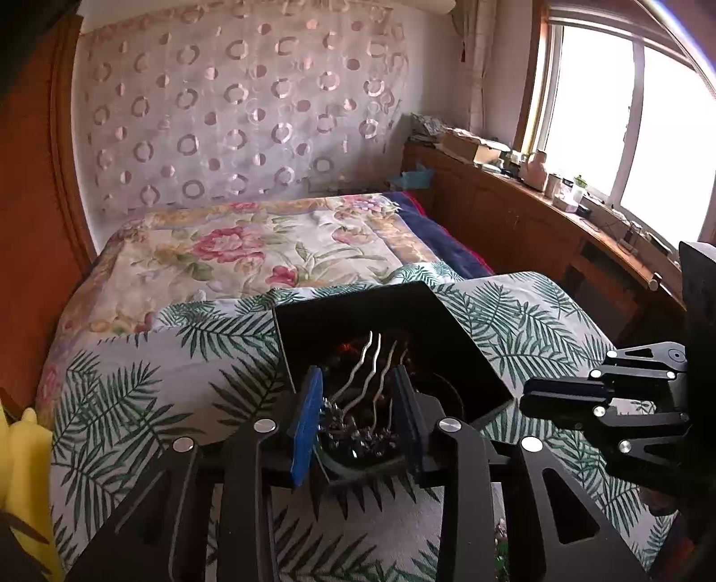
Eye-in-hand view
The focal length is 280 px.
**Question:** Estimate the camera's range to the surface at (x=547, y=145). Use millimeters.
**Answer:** Maybe 1326 mm.

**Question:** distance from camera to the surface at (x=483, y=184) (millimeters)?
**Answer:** About 1355 mm.

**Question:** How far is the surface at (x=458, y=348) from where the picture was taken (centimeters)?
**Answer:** Somewhere near 19.5 cm.

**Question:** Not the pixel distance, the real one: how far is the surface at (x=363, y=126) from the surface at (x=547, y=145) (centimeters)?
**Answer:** ~132.5 cm

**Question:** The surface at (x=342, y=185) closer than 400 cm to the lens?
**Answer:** yes

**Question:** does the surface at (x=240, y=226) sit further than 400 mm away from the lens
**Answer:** yes

